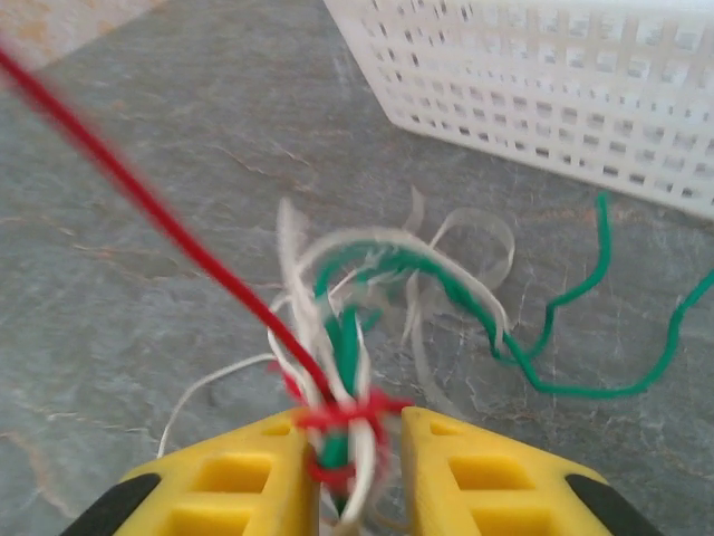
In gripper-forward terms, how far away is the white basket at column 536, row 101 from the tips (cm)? approximately 12.3cm
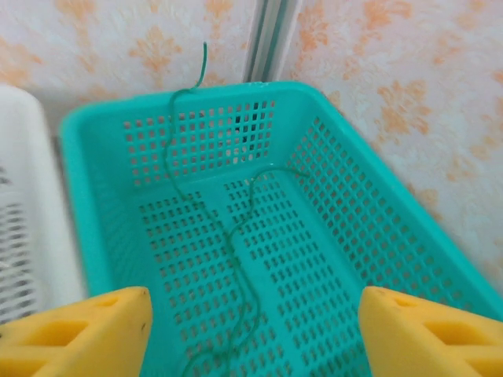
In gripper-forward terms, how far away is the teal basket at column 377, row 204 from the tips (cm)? approximately 18.7cm
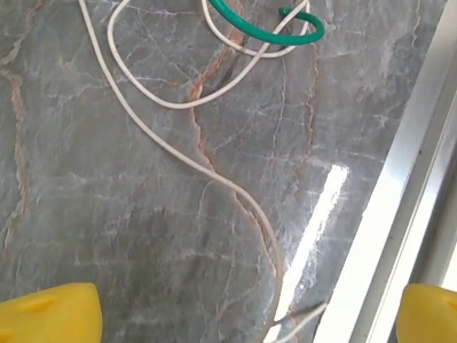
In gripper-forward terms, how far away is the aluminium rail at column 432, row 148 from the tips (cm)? approximately 9.8cm
